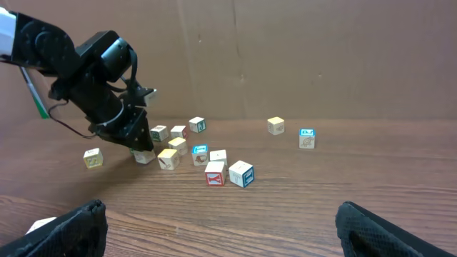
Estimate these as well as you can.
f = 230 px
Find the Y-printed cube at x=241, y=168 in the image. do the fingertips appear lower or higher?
lower
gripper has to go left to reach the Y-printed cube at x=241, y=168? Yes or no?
no
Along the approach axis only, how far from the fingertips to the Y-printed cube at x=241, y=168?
252 mm
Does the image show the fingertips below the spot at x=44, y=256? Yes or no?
no
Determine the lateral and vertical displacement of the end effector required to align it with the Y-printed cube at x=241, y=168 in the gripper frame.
right by 24 mm, then down by 152 mm
